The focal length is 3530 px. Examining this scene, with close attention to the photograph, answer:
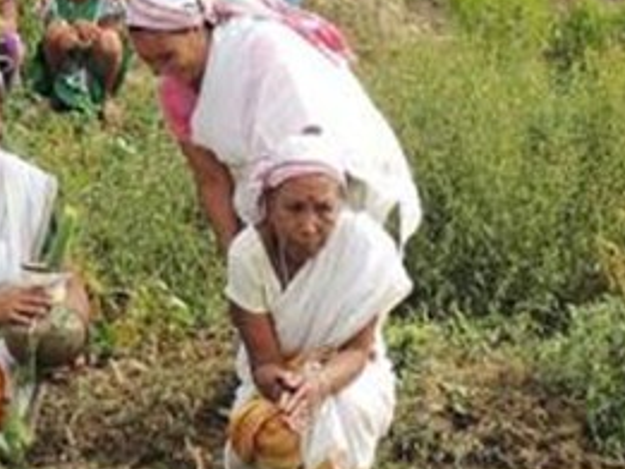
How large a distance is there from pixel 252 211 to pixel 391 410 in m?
0.67

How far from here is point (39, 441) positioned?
9851 mm

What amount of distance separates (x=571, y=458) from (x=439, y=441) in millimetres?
424

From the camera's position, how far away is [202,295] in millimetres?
11351

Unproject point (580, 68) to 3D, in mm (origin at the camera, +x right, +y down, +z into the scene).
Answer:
(1068, -663, 14030)

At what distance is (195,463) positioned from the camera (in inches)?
380

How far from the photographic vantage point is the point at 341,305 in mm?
9141

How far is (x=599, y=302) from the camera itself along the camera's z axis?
1139 cm

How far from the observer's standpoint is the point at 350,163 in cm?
934

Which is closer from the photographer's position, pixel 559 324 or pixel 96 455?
pixel 96 455

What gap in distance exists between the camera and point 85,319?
9.57 m

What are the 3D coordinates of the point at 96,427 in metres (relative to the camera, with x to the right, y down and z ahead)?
(-0.60, 0.54, 9.89)

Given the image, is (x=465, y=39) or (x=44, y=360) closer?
(x=44, y=360)

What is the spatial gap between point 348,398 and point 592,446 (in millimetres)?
1670

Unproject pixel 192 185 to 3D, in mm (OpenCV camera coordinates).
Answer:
(-398, -163, 11742)

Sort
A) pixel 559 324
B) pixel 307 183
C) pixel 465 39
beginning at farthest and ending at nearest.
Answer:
1. pixel 465 39
2. pixel 559 324
3. pixel 307 183

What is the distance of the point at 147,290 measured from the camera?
36.0ft

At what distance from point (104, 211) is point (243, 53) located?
2.29m

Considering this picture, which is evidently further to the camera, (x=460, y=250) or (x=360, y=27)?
(x=360, y=27)

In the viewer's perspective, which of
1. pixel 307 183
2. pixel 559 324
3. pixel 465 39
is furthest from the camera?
pixel 465 39

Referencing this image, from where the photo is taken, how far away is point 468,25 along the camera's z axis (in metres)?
15.2

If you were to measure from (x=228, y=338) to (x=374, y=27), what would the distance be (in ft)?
18.4

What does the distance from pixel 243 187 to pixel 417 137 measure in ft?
9.80
